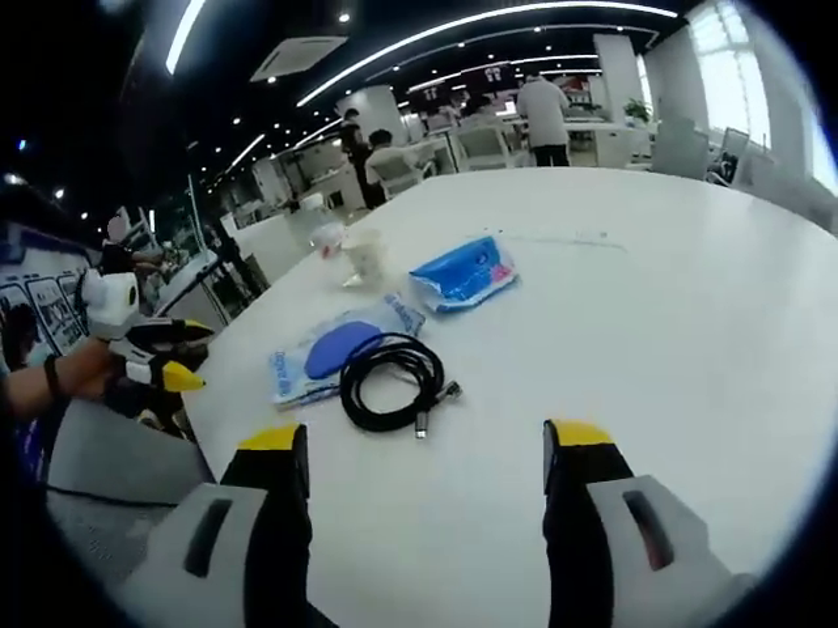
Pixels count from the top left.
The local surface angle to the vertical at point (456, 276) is 39°.
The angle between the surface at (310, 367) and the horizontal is 5°.
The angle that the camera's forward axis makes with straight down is 54°.
